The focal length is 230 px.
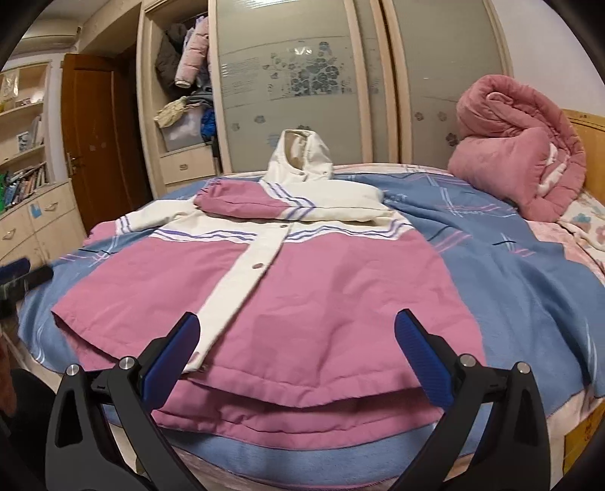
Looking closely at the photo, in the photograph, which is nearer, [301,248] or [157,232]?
[301,248]

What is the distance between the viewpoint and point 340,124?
1.062 m

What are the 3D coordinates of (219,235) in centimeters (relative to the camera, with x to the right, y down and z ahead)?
(-14.3, -1.8, 40.5)

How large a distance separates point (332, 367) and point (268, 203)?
1.240 ft

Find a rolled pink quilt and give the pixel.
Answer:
[518,151]

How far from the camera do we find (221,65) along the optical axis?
943 millimetres

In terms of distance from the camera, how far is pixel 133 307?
22.1cm

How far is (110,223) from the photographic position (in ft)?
1.833

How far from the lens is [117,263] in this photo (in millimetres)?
303

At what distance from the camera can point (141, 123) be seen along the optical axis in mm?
1099

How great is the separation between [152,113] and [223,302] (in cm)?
159.9

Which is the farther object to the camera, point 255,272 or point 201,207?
point 201,207

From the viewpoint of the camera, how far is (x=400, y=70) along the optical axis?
0.855 metres

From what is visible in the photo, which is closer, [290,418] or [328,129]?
[290,418]

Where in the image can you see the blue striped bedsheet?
[511, 264]

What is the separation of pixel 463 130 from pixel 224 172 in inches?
50.34

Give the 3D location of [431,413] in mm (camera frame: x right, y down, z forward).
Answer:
(111, 141, 133)

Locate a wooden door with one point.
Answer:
(95,151)

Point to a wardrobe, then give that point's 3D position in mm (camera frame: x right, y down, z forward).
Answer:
(303, 83), at (20, -826, 974)

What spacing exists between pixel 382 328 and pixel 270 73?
1.261 m

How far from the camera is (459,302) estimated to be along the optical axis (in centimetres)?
18.2
